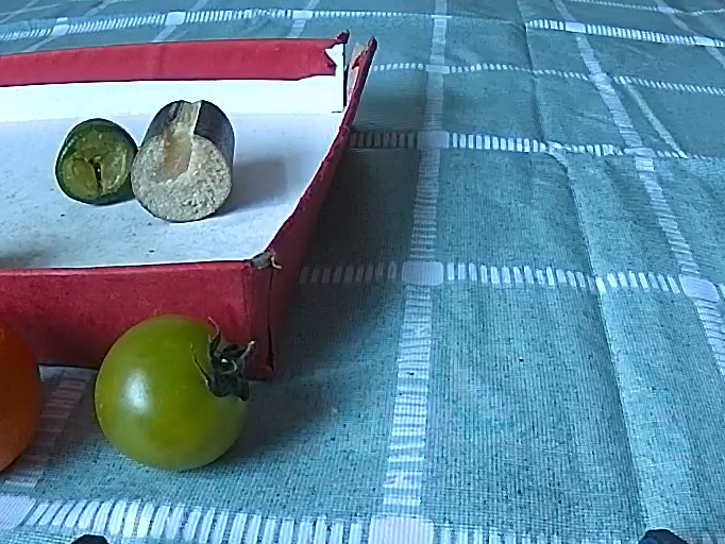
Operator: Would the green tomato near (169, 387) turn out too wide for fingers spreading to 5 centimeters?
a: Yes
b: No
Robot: b
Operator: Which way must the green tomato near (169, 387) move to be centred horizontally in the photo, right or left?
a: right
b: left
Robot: a
